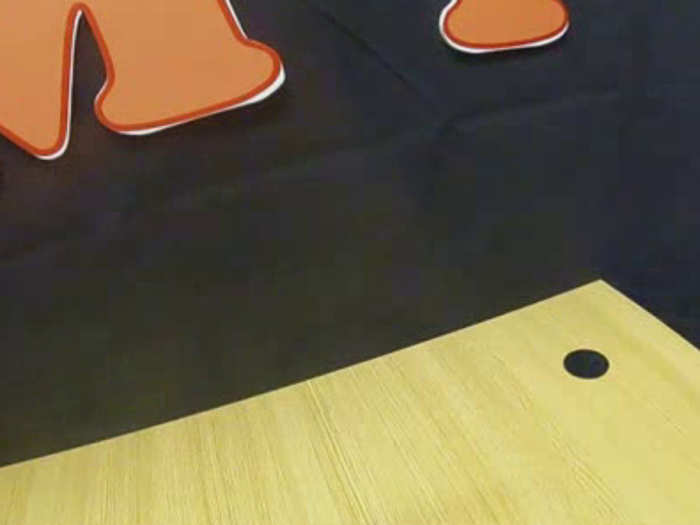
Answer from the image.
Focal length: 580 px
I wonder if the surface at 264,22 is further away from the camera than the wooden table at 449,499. Nope
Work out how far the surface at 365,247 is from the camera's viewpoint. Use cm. The camera is 59cm from the surface at 365,247.
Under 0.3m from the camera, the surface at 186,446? Nope
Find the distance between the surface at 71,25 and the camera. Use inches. Around 14in.
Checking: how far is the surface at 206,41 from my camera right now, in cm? Estimated at 42cm.
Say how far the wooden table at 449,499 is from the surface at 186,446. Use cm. Roughly 31cm in a straight line.
